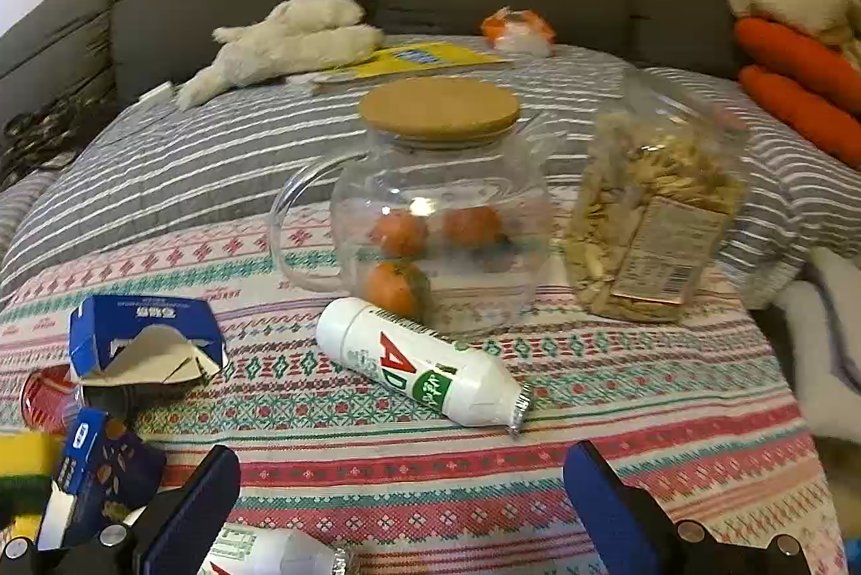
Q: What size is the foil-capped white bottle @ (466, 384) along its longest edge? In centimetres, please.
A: Somewhere around 11.6 cm.
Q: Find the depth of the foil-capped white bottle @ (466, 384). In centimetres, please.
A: Around 18.2 cm.
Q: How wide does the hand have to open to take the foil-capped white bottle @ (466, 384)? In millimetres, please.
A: 32 mm or so.
